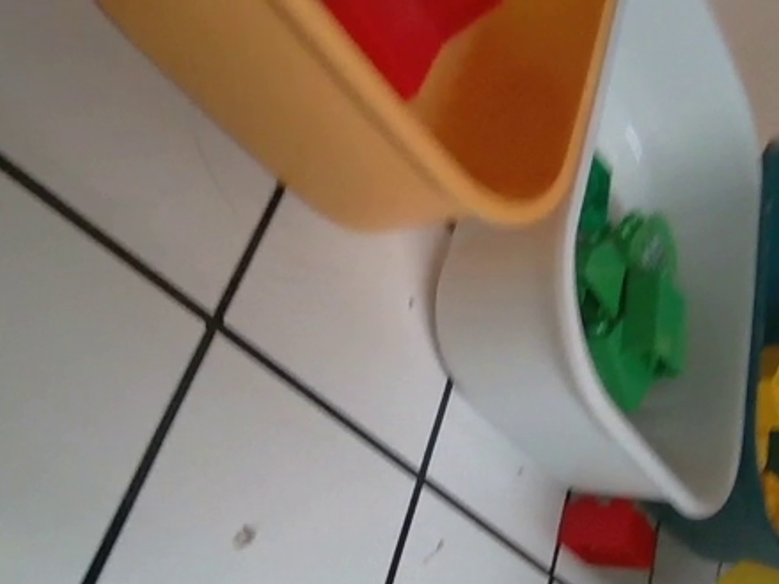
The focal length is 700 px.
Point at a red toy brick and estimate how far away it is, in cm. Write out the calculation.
Location: (605, 531)
Endpoints: (562, 527), (655, 537)
Apparent span = √((655 − 562)² + (537 − 527)²) = 94 px
Actual span ≈ 4.3 cm
Depth = focal length × actual span ÷ apparent span = 700 × 4.3 ÷ 94 = 32.0 cm
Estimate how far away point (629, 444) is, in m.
0.236
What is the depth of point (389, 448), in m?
0.246
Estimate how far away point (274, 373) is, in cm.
21.3
